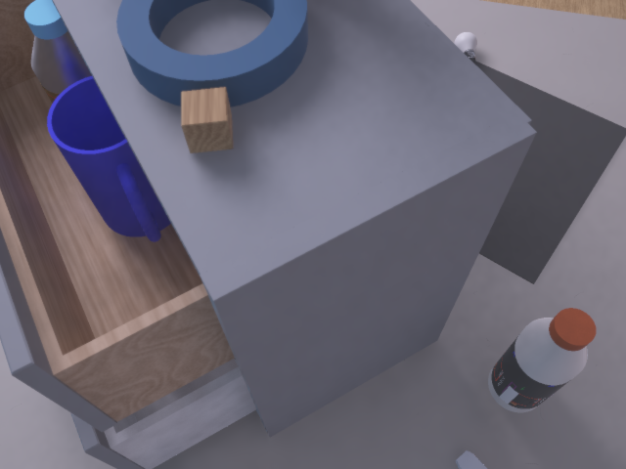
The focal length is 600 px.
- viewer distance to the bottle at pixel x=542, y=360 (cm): 49
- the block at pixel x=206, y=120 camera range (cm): 32
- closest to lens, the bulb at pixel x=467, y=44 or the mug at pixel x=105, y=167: mug
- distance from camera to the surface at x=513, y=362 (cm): 53
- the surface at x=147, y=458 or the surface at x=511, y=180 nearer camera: surface at x=511, y=180
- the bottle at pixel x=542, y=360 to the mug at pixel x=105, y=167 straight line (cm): 37
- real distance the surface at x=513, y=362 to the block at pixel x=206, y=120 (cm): 36
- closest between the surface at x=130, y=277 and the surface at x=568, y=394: surface at x=130, y=277
